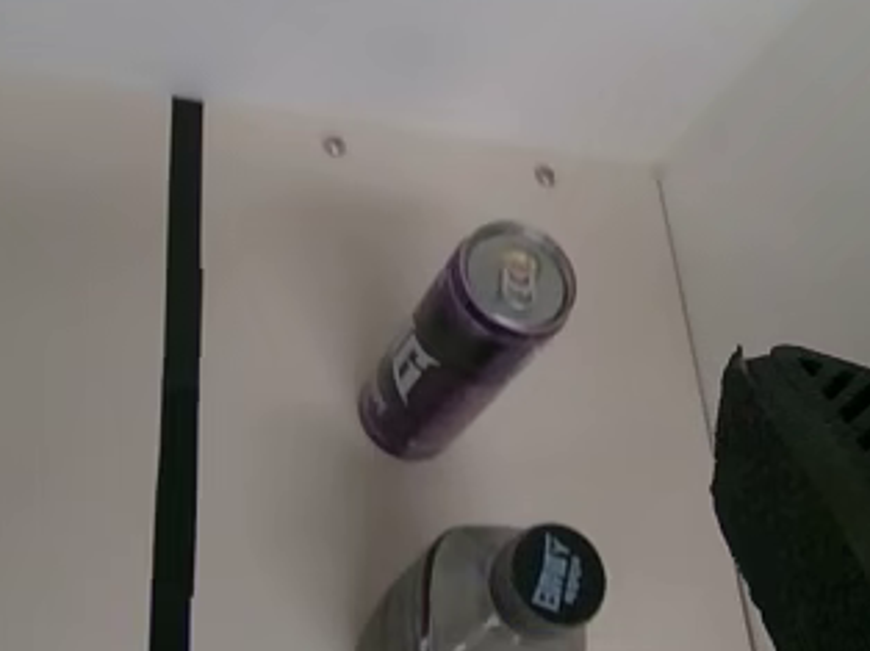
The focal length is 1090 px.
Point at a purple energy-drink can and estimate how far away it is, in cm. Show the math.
Pixel: (497, 300)
Endpoints: (422, 301), (503, 380)
Size in the image = sqrt((503 - 422)**2 + (380 - 301)**2) = 113 px
True size ~ 5.1 cm
Distance = focal length * true size / size in the image = 1090 * 5.1 / 113 = 49.2 cm
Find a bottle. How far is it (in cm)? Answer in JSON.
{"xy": [480, 630], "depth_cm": 40.8}
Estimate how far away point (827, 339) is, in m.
0.57
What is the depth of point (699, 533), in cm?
61.7
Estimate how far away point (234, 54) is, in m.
0.61
